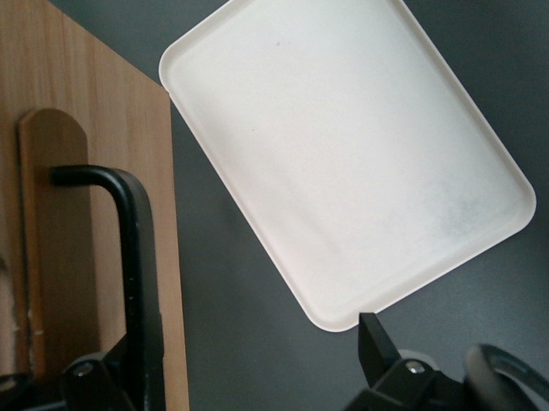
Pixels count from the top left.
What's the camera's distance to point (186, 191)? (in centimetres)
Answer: about 39.1 cm
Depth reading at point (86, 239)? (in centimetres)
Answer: about 14.0 cm
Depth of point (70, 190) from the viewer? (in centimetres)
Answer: about 13.4 cm
